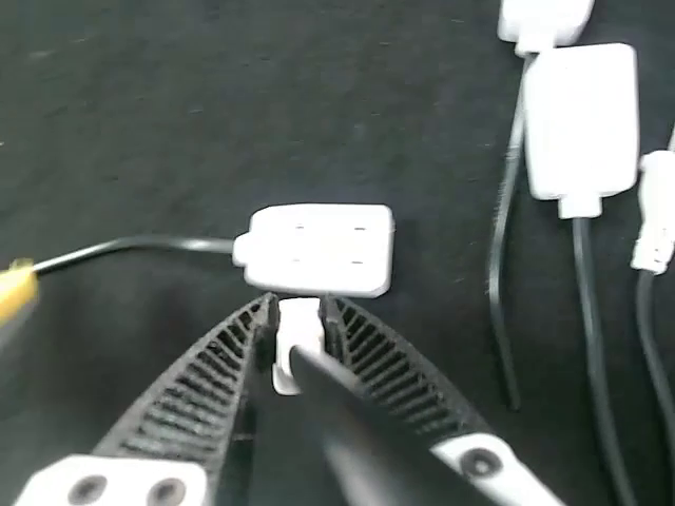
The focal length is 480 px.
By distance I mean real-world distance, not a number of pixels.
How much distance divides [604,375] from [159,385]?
0.139m

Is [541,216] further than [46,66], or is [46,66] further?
[46,66]

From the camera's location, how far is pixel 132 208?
0.700 feet

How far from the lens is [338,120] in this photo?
0.651 ft

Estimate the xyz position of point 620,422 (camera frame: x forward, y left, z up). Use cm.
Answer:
(15.4, -9.3, -5.7)

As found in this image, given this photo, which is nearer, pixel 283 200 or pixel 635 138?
pixel 635 138

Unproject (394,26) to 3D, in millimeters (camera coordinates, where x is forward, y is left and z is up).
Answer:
(201, -27, 91)

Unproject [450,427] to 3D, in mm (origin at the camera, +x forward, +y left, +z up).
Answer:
(86, -21, -33)

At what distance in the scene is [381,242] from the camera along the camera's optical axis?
0.162 m

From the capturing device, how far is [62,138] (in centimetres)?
23.1

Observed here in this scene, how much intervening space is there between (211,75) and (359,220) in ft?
0.354

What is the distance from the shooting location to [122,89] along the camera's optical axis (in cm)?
22.8

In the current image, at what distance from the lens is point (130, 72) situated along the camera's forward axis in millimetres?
229

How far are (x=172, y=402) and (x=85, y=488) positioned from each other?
21 millimetres

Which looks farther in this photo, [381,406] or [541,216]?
[541,216]

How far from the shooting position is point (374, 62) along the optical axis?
0.655 feet

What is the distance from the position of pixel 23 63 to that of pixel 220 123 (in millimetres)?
123

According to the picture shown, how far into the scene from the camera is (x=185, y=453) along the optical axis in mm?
80

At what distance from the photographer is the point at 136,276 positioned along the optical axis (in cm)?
20.6

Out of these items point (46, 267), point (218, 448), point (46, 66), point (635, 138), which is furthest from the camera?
point (46, 66)

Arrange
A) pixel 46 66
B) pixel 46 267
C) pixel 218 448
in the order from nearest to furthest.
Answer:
pixel 218 448 → pixel 46 267 → pixel 46 66

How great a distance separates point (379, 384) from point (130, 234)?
154 mm

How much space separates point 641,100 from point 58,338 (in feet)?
0.821
